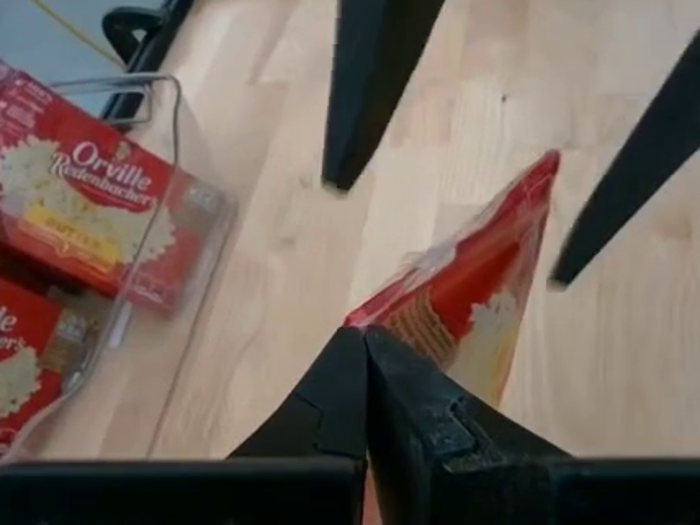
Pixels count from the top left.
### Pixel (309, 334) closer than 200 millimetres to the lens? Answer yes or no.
no

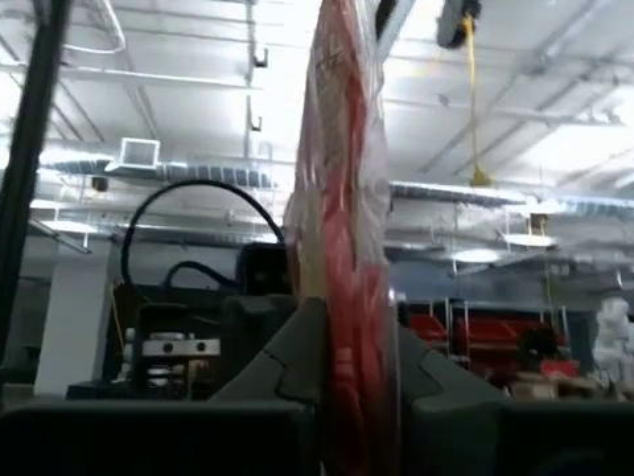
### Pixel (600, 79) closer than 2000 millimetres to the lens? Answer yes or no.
no

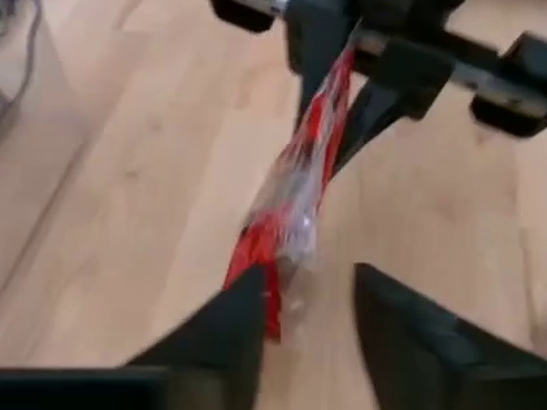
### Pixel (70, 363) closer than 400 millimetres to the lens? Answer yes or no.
yes

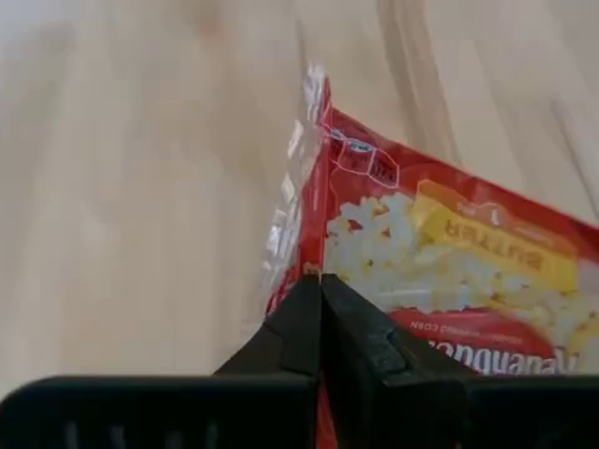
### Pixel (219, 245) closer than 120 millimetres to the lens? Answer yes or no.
no

